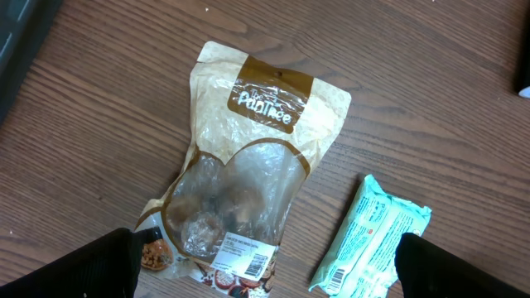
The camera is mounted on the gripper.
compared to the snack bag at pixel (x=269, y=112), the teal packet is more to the right in this shot.
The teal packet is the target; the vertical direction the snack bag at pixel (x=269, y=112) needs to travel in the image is down.
